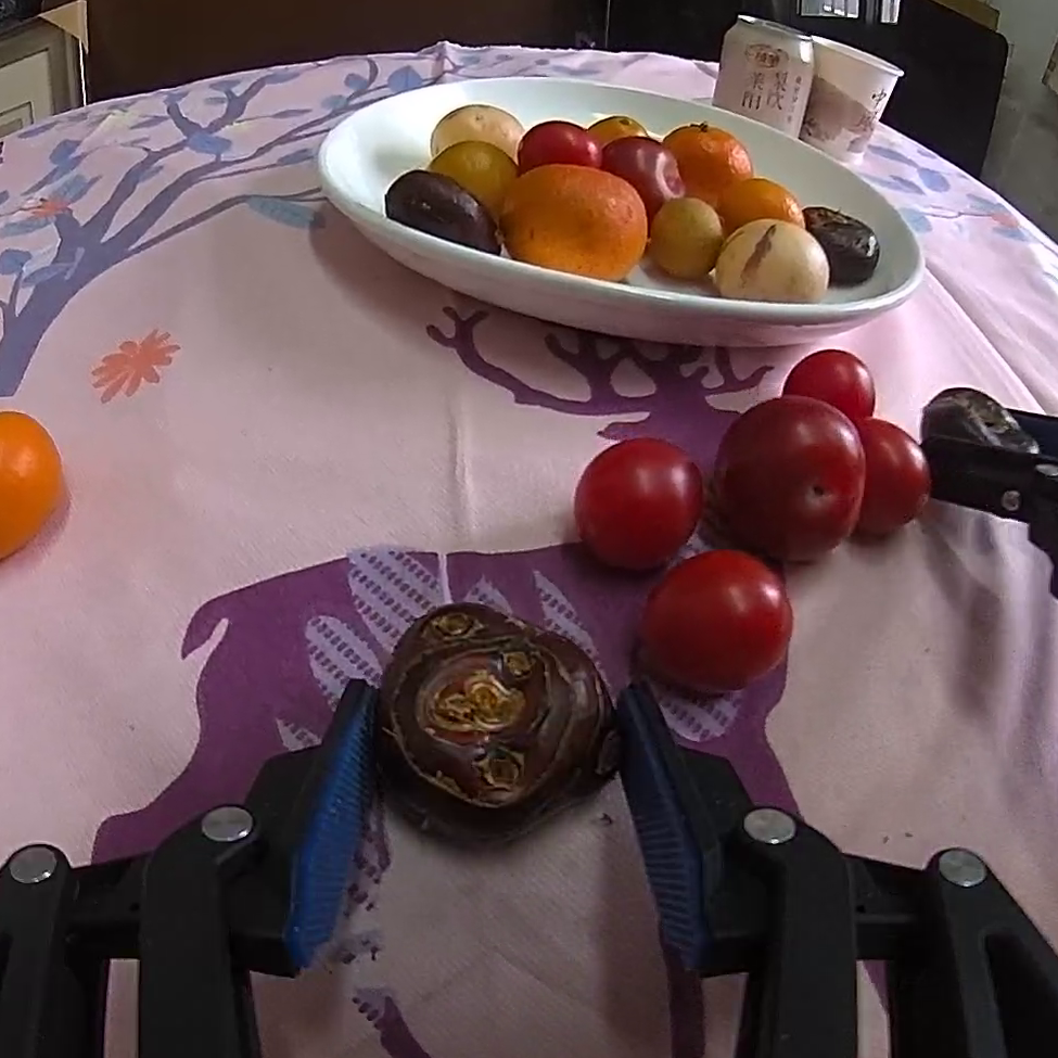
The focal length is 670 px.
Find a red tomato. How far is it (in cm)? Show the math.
Pixel: (719, 621)
Opposite edges: (716, 550), (716, 691)
Span in the image = 691 - 550 = 141 px
Physical span: about 2.8 cm
Depth = focal length * physical span / span in the image = 670 * 2.8 / 141 = 13.3 cm
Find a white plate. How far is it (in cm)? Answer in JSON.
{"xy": [375, 145], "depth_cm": 26.2}
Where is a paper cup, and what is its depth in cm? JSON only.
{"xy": [852, 81], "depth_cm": 32.6}
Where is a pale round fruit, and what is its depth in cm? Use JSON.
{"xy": [767, 257], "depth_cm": 19.0}
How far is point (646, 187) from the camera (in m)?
0.214
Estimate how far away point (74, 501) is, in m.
0.158
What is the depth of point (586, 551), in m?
0.157
